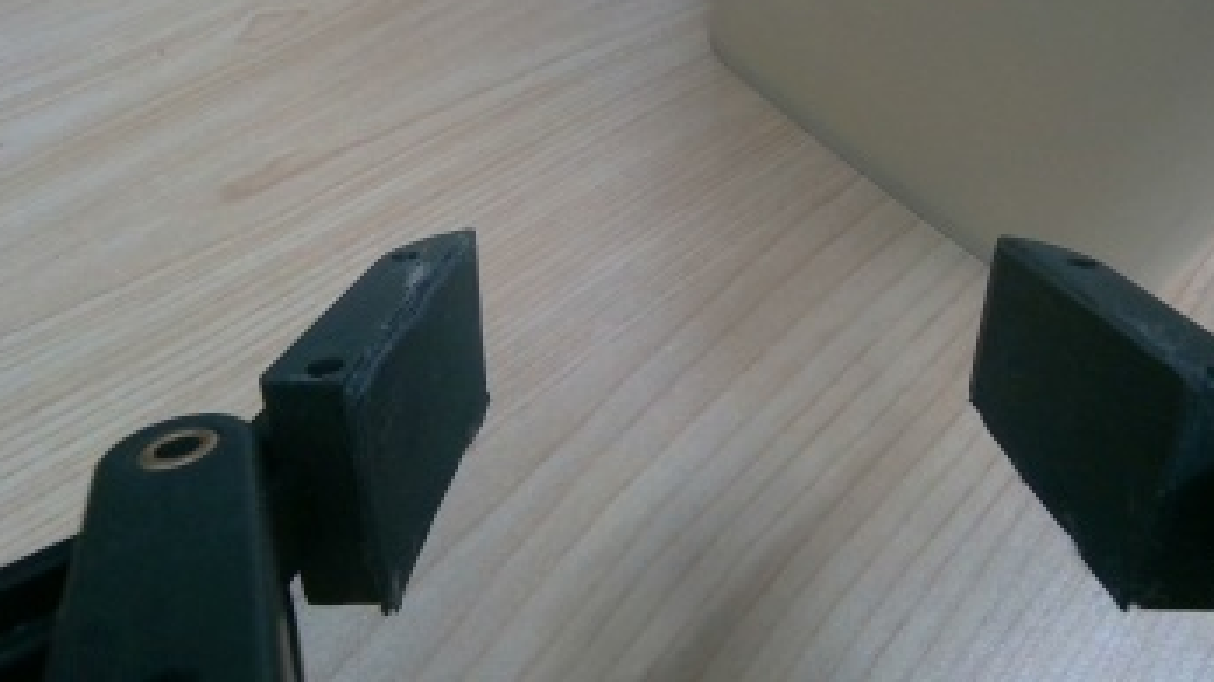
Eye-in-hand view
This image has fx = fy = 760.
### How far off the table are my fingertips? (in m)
The tips are 0.043 meters up.

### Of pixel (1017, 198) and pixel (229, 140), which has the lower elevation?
Pixel (229, 140) is lower.

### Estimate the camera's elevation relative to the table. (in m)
The camera is at 0.138 meters.

